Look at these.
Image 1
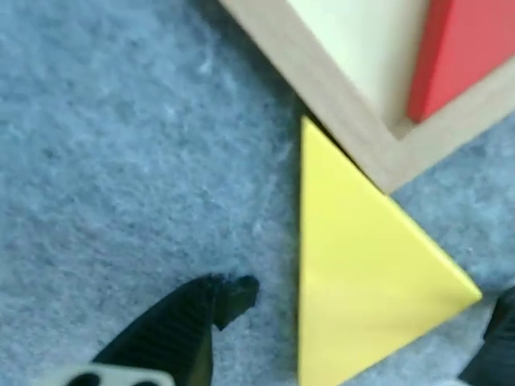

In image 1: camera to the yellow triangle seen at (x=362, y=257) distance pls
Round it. It's roughly 4 inches from the lens.
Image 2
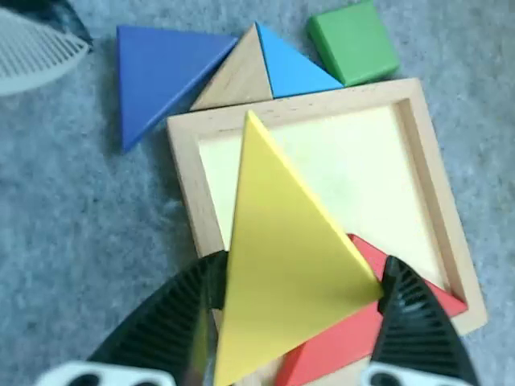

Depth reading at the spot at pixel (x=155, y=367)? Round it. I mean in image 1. The depth is 3 inches.
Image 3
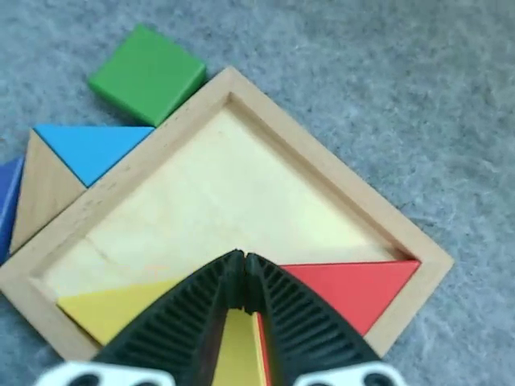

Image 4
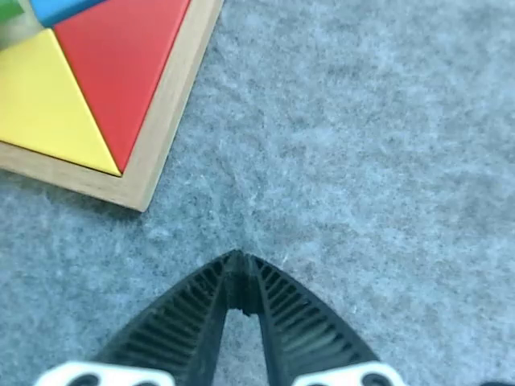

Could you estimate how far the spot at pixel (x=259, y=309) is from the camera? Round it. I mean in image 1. Close to 4 inches.
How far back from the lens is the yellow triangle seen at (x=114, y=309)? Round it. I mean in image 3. Roughly 5 inches.
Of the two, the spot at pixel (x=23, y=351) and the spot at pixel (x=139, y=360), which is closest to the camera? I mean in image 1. The spot at pixel (x=139, y=360) is closer.
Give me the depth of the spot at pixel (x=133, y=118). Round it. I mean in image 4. About 5 inches from the camera.
